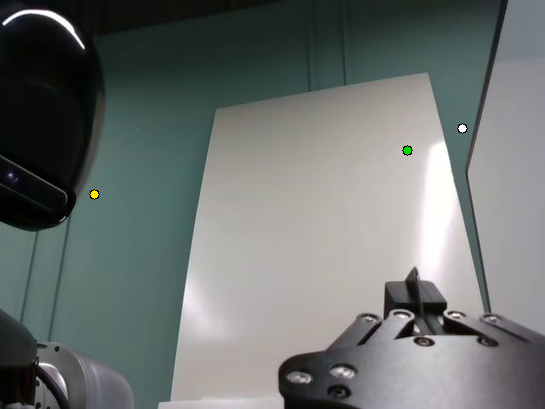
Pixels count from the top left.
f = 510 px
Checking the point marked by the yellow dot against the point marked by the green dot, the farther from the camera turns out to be the point marked by the yellow dot.
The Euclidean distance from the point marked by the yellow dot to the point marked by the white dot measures 1.41 m.
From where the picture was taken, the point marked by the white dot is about 1.76 m away.
